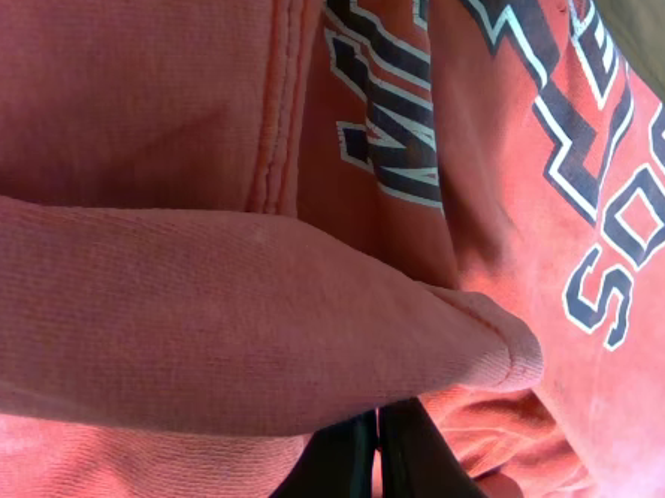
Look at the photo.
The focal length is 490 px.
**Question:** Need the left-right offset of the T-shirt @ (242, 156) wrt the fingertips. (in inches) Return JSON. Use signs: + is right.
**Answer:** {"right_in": -1.0}

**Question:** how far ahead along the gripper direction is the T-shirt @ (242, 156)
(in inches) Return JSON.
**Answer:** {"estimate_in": 0.7}

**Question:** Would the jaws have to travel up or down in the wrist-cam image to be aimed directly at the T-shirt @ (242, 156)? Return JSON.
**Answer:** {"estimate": "up"}

